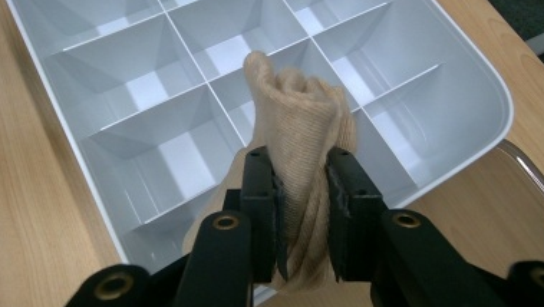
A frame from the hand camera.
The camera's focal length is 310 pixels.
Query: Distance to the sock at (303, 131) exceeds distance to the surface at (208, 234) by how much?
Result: 0.021 m.
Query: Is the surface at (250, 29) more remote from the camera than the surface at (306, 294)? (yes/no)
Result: Yes.
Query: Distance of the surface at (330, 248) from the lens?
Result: 0.088 m.
